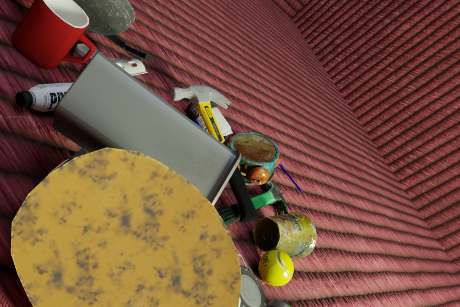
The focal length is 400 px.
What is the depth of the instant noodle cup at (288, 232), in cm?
82.4
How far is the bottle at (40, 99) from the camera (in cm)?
60.6
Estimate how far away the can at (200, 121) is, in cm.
92.3
